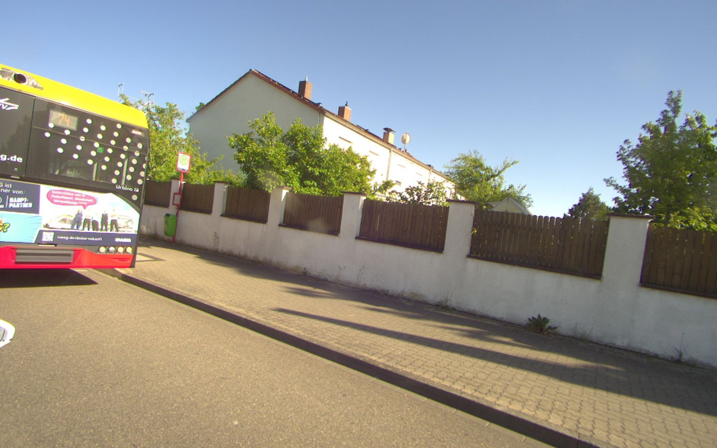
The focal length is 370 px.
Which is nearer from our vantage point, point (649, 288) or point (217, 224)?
point (649, 288)

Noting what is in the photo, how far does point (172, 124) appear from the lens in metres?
16.3

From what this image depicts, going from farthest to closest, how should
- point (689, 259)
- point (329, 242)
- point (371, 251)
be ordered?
point (329, 242)
point (371, 251)
point (689, 259)

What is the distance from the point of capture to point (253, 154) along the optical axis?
33.3 ft

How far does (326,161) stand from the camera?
10918 millimetres

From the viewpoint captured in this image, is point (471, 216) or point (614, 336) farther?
point (471, 216)

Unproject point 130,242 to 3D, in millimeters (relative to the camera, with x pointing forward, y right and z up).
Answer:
(6157, -3829, -134)

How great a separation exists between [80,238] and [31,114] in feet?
5.64

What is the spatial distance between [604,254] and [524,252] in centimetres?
122

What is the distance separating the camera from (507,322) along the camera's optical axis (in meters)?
6.66

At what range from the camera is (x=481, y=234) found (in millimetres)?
7098

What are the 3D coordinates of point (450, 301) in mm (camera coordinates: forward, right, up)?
(7275, 1795, -1275)

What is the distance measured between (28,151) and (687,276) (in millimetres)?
9409

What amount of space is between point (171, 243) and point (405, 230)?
9.02 metres

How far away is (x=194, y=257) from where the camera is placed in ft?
33.6

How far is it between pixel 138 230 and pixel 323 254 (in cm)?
410

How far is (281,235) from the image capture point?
10009 mm

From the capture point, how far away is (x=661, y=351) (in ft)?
18.0

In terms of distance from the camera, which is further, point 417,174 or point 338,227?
point 417,174

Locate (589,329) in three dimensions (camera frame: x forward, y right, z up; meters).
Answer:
(5.99, 3.72, -1.49)

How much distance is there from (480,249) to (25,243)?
283 inches

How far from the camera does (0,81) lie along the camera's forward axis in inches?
185

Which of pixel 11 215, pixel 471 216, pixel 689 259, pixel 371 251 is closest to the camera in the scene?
pixel 11 215
